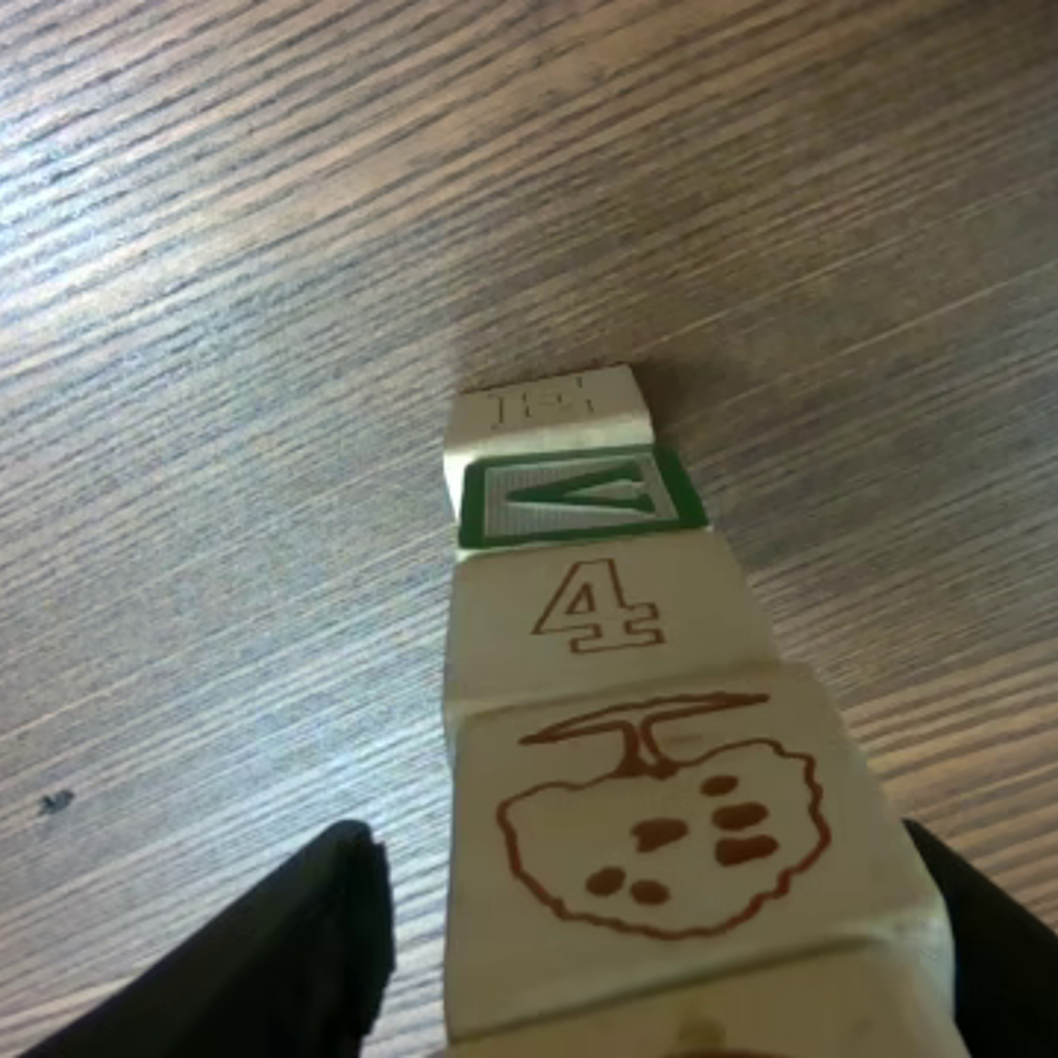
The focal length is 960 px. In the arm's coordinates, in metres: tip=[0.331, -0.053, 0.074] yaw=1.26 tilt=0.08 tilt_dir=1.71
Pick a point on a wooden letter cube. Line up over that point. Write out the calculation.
Wooden letter cube: at (680, 836)
Spot straight below the gripper: (593, 521)
Gap right in the picture ~ 0.002 m
Gap up in the picture ~ 0.019 m (measured parallel to the ground, though from here the point appears below the landing spot)
Picture right, in the arm's axes = (cos(yaw), sin(yaw)) = (cos(1.26), sin(1.26)) = (0.306, 0.952)
Picture up, in the arm's axes = (-sin(yaw), cos(yaw)) = (-0.952, 0.306)
Move = gap right * picture right + gap up * picture up = 0.002 * (0.306, 0.952) + 0.019 * (-0.952, 0.306) = (-0.017, 0.008) m
New position = tip + move = (0.331, -0.053) + (-0.017, 0.008) = (0.314, -0.045) m
Distance to move = sqrt((-0.017)**2 + 0.008**2) = 0.019 m
Lined up already (within 0.02 m)? 0.019 < 0.02, so yes
